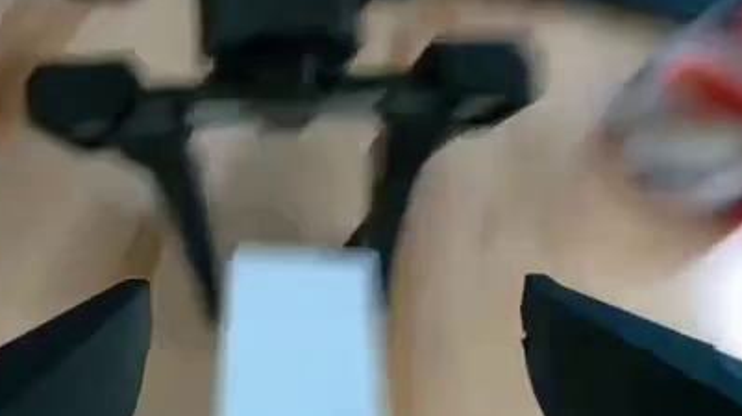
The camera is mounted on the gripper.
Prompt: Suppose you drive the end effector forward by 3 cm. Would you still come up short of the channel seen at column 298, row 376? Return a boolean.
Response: True

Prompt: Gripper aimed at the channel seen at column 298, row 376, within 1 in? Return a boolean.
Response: False

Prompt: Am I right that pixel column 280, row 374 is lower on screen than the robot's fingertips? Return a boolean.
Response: True

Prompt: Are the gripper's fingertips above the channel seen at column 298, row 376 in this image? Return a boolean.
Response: True

